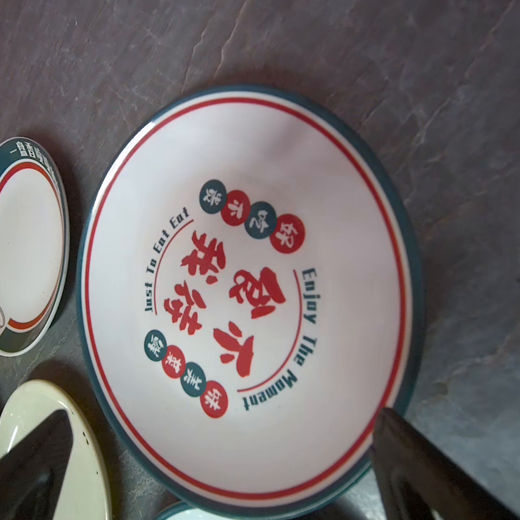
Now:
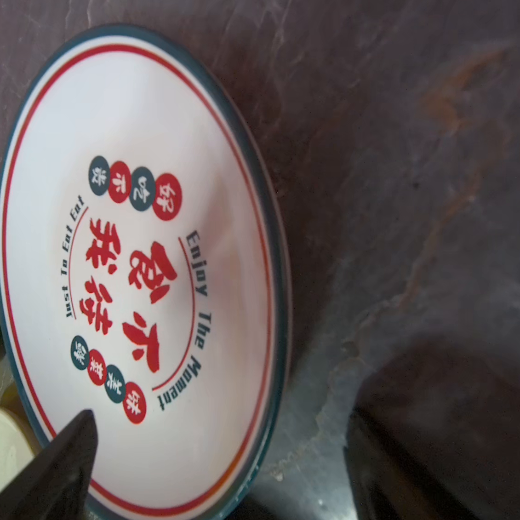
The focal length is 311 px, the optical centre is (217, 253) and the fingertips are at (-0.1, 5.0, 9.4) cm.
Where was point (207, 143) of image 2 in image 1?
[345, 202]
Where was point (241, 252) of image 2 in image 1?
[363, 295]
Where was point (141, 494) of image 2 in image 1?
[217, 478]
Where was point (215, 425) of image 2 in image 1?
[310, 432]
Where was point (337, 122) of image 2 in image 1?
[460, 216]
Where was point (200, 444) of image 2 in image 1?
[290, 446]
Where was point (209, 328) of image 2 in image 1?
[313, 350]
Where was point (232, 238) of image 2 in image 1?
[354, 284]
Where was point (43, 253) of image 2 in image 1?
[130, 249]
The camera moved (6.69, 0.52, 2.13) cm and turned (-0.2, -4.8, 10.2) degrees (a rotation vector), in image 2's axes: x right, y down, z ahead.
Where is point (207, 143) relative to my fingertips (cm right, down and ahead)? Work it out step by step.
Match in image 1: (345, 202)
Lens distortion: small
With the camera's turn undone = (345, 202) rotated by (0.2, 4.8, -10.2) degrees = (365, 174)
Shift in x = 365 - 207 = 158 px
Pixels from centre = 365 - 217 = 148 px
Depth = (focal length * move right - pixels from centre * move ahead) / shift = (311 * 6.69 - 148 * 2.13) / 158 = (2080.59 - 315.24) / 158 = 1765.35 / 158 = 11.2 cm
Right of the camera ≈ -0.4 cm
Down from the camera ≈ -3.7 cm
From the fingertips = (right, down, depth) - fingertips = (-0.4, -3.7, 11.2) - (-0.1, 5.0, 9.4) = (-0.3, -8.7, 1.8) cm
Would closing now pinch that exact spot? no
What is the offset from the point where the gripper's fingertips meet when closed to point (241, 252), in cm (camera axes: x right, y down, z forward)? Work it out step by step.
Match in image 1: (363, 295)
Lens distortion: small
With the camera's turn undone = (363, 295) rotated by (0.2, 4.8, -10.2) degrees = (401, 266)
Shift in x = 401 - 241 = 160 px
Pixels from centre = 401 - 217 = 184 px
Depth = (focal length * move right - pixels from centre * move ahead) / shift = (311 * 6.69 - 184 * 2.13) / 160 = (2080.59 - 391.92) / 160 = 1688.67 / 160 = 10.6 cm
Right of the camera = (x - centre x) * depth / focal length = (241 - 217) * 10.6 / 311 = 0.8 cm
Down from the camera = (y - centre y) * depth / focal length = (252 - 253) * 10.6 / 311 = 0.0 cm
From the fingertips = (right, down, depth) - fingertips = (0.8, 0.0, 10.6) - (-0.1, 5.0, 9.4) = (0.9, -5.0, 1.2) cm
Would closing now pinch that exact spot? no
